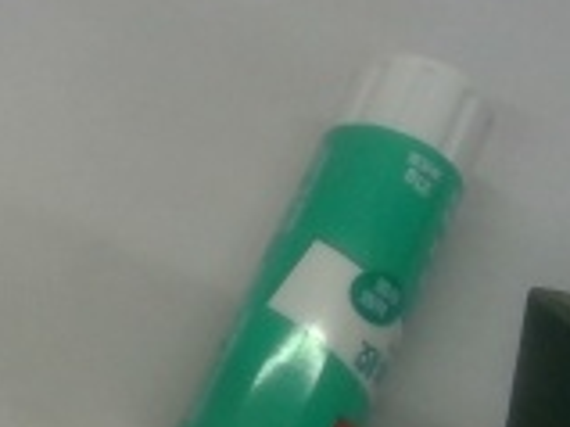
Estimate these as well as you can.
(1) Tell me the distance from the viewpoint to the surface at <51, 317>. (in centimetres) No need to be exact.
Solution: ~14 cm.
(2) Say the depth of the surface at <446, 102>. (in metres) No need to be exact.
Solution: ~0.13 m.
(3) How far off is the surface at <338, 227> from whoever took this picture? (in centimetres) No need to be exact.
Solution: ~12 cm.
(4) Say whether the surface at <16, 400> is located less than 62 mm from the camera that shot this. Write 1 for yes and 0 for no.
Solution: 0
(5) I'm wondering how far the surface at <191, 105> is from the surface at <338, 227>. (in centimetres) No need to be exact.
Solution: ~5 cm.
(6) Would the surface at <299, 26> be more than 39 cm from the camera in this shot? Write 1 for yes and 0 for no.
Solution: 0
